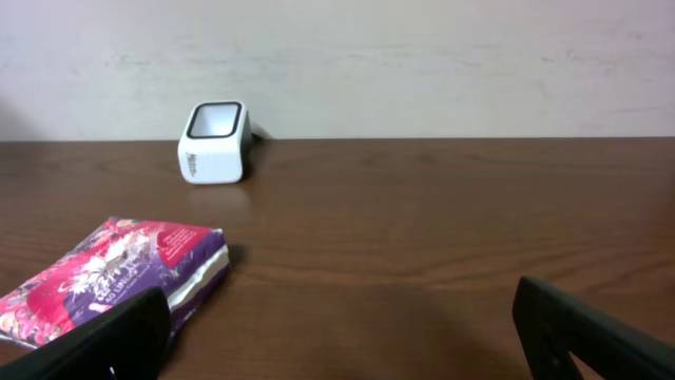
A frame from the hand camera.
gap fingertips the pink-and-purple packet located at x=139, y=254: 24.0 centimeters
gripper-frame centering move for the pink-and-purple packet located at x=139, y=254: 15.8 centimeters to the left, then 9.2 centimeters down
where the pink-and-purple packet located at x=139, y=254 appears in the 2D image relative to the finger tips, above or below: above
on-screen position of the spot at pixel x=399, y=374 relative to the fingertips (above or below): below
